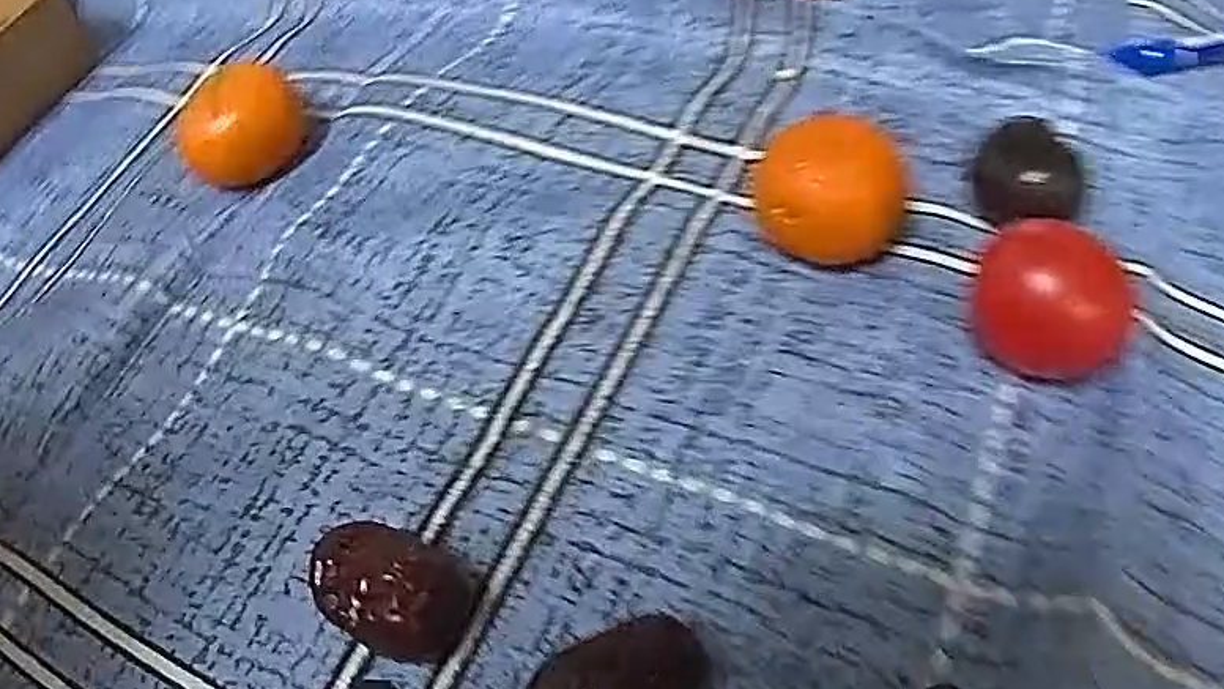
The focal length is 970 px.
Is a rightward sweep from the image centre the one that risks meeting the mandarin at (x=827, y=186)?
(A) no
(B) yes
(B) yes
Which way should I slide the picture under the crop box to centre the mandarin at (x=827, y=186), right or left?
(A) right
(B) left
(B) left
